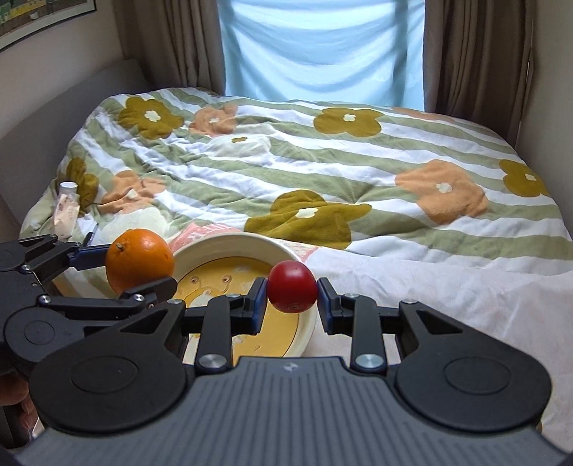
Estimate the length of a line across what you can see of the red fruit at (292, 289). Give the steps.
Physical size ≈ 2.8 cm
Opposite edges: (292, 260), (292, 313)
Size in pixels = 313 − 260 = 53 px
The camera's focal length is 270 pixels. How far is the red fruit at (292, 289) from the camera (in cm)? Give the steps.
Distance from the camera = focal length × physical size / size in pixels = 270 × 2.8 / 53 = 14.3 cm
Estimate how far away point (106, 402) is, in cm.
3.5
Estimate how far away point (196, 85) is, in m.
1.371
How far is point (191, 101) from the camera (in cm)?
123.6
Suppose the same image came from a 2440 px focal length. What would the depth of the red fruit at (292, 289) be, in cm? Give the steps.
Distance from the camera = focal length × physical size / size in pixels = 2440 × 2.8 / 53 = 128.9 cm
